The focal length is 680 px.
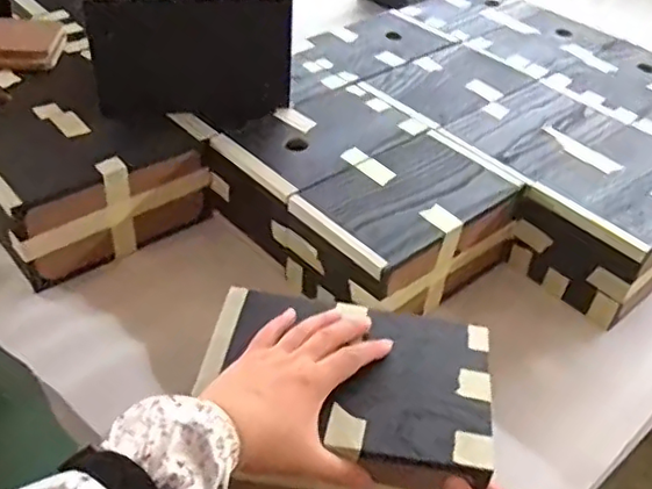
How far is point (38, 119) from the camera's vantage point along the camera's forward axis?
2.536 ft

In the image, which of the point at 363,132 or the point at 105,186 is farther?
the point at 363,132

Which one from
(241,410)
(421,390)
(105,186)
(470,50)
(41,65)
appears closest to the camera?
(241,410)

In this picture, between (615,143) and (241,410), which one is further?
(615,143)

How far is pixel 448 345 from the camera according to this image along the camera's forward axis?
1.753 feet

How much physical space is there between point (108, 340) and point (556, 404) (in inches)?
16.93

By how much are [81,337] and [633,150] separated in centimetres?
63.1

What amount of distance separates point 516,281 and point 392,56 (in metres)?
0.366

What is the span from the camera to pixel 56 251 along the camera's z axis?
69.0cm

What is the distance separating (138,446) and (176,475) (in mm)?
27

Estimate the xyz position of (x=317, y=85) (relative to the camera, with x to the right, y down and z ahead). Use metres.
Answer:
(-0.010, -0.200, 0.846)

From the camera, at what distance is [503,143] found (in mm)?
775

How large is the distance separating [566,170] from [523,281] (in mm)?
131

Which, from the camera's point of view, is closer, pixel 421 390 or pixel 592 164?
pixel 421 390

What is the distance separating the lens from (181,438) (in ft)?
1.261

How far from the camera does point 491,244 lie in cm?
73.1

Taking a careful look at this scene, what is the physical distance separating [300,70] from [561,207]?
377 millimetres

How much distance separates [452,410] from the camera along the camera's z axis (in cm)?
49.4

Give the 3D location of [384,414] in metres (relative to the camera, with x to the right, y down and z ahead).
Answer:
(0.042, 0.122, 0.488)

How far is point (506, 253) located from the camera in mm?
768

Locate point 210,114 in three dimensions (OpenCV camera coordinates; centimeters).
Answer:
(-13.3, -15.1, 78.6)

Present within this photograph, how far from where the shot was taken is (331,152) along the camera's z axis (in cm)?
73.6

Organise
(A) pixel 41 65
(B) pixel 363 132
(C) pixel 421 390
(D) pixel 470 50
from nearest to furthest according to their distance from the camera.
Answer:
(C) pixel 421 390 → (B) pixel 363 132 → (A) pixel 41 65 → (D) pixel 470 50
